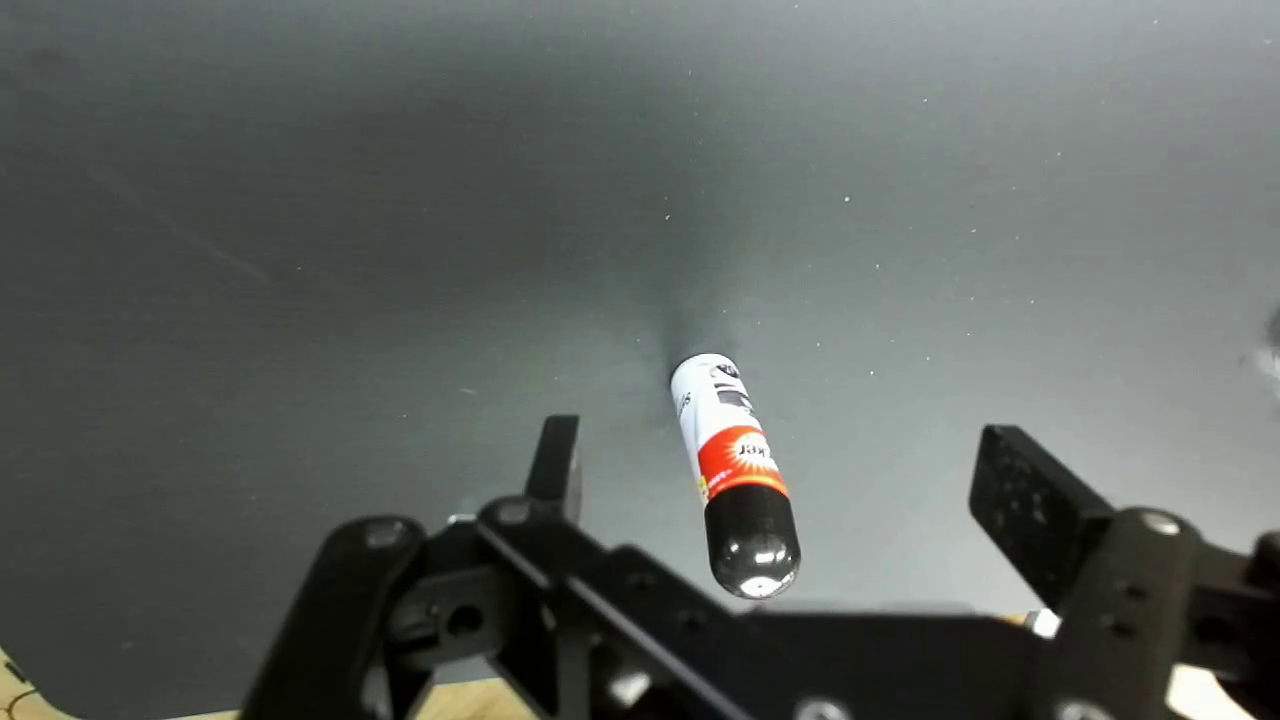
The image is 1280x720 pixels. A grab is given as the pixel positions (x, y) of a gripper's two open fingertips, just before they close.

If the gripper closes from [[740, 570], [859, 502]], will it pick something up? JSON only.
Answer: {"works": false, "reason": "slips"}

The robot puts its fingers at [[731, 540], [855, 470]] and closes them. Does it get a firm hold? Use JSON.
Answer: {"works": false, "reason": "finger_hits_object"}

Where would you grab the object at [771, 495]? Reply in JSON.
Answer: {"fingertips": [[681, 537], [813, 518]]}

